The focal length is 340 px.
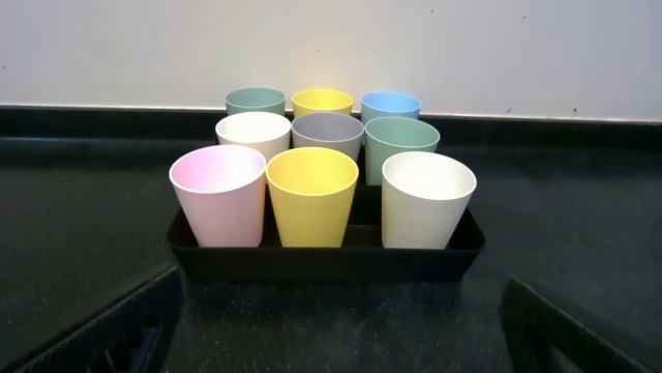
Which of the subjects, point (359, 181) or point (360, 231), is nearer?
point (360, 231)

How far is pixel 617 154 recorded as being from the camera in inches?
20.20

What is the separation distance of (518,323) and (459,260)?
0.194 meters

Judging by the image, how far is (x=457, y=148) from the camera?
1.632 ft

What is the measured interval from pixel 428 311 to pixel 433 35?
34.5cm

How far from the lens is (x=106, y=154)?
0.455m

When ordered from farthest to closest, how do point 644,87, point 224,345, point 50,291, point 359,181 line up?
1. point 644,87
2. point 359,181
3. point 50,291
4. point 224,345

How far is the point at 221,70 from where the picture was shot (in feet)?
1.482

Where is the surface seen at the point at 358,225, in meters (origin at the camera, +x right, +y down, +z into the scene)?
(0.036, 0.039, 0.348)

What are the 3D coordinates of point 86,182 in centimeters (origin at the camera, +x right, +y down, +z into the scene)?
(-28.7, -0.6, 40.2)

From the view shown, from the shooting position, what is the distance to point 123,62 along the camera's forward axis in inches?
17.47

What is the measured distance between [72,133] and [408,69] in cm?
48.5

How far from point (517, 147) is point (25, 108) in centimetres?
71.3

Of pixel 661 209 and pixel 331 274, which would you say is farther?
pixel 661 209

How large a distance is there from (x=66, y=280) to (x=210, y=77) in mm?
295

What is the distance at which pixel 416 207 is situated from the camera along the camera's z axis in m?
0.252

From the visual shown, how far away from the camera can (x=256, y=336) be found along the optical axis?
243mm

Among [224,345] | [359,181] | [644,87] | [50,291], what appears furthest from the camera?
[644,87]

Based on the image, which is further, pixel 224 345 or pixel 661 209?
pixel 661 209

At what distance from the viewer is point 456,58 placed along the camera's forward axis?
0.450 metres

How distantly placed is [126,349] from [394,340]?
0.203 meters

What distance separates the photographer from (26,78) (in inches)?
17.73

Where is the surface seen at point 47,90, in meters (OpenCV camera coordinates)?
(-0.383, -0.134, 0.460)
